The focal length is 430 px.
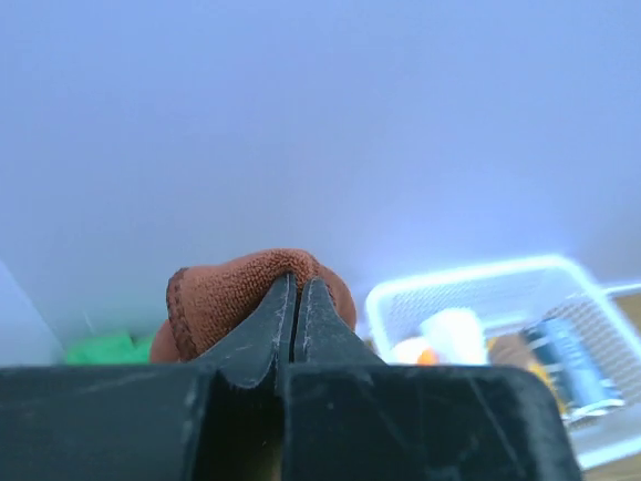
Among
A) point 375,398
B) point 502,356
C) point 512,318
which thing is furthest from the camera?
point 512,318

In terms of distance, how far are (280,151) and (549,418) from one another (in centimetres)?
38.3

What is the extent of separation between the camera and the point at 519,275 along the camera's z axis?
2.099ft

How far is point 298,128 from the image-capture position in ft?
1.261

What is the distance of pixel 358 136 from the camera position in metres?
0.407

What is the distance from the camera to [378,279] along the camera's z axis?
0.597m

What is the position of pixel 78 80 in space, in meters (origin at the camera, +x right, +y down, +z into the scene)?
(-0.178, -0.117, 0.313)

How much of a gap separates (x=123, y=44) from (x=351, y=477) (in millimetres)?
347

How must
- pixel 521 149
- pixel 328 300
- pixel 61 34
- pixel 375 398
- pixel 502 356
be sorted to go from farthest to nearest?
1. pixel 502 356
2. pixel 521 149
3. pixel 61 34
4. pixel 328 300
5. pixel 375 398

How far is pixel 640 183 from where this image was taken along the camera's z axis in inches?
22.22

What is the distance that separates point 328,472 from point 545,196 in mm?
586

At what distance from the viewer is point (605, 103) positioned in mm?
445

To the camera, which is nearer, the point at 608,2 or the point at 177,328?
the point at 177,328

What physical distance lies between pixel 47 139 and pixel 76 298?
0.707ft

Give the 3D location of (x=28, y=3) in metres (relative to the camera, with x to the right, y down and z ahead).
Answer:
(-0.188, -0.152, 0.274)

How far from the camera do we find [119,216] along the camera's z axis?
0.411 m

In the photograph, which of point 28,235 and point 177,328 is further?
point 28,235

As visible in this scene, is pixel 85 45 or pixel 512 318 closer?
pixel 85 45

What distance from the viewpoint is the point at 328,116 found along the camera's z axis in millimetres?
384

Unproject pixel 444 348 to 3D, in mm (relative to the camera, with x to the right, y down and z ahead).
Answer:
(168, 146, 587)

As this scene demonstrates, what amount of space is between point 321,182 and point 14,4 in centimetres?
27.3

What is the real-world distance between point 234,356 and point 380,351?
462 millimetres

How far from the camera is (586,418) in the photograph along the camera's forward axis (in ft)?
1.859
